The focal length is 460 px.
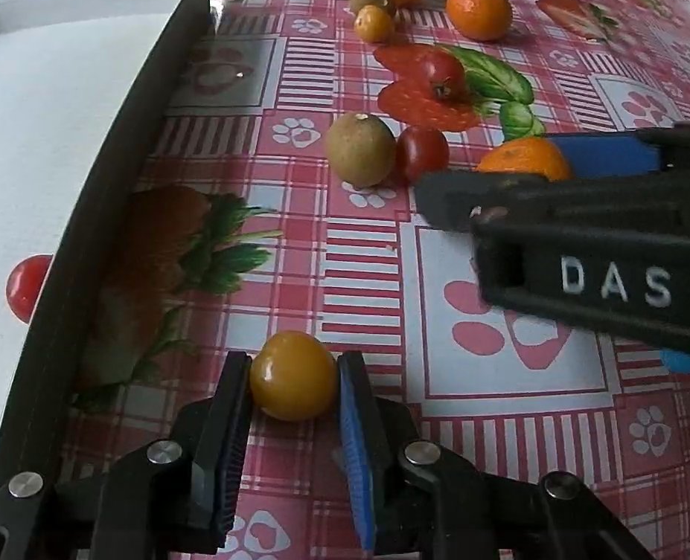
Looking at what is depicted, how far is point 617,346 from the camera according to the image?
0.141 m

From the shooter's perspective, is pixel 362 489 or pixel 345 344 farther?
pixel 345 344

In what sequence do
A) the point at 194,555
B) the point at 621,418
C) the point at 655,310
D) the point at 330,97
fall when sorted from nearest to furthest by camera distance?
the point at 655,310 < the point at 194,555 < the point at 621,418 < the point at 330,97

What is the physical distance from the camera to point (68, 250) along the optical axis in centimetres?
10.9

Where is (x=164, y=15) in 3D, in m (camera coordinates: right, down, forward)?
(-0.105, -0.158, 0.226)

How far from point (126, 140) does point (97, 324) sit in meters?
0.065

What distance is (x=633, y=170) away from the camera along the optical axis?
5.11 inches

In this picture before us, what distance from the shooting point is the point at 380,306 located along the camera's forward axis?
0.143m

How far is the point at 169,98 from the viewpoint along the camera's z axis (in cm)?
18.2

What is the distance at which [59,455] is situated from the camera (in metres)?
0.107

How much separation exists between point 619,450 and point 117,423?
154 millimetres

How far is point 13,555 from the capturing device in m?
0.046

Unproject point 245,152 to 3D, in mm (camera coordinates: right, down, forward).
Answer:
(-39, -50, 172)

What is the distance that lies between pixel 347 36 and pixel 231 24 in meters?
0.067

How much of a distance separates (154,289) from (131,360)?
2.5 centimetres

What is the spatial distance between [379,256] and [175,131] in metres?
0.102

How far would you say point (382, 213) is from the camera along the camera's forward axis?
0.162 meters

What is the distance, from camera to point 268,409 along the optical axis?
11.3cm

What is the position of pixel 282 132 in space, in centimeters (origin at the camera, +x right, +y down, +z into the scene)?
(-2.5, -6.0, 17.9)

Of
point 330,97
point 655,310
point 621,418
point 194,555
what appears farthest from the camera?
point 330,97

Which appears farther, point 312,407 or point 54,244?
point 54,244

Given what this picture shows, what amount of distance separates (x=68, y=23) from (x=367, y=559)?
32.3 cm

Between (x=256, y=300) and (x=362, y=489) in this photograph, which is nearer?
(x=362, y=489)
